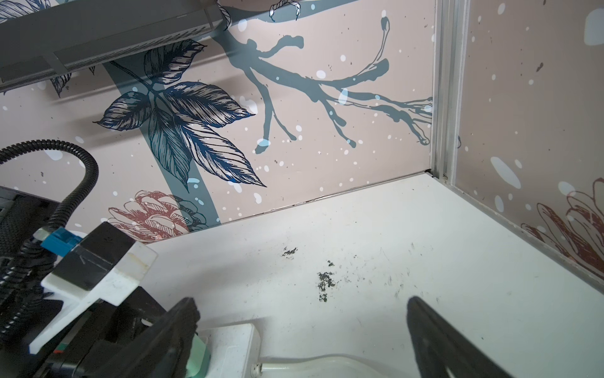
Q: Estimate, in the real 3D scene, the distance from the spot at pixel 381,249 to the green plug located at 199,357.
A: around 26.8 cm
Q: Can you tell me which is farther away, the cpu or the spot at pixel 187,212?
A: No cpu in view, so I can't say.
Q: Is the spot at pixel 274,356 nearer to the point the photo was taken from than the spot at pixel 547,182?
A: yes
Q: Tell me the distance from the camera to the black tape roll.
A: This image doesn't seem to have a black tape roll in it.
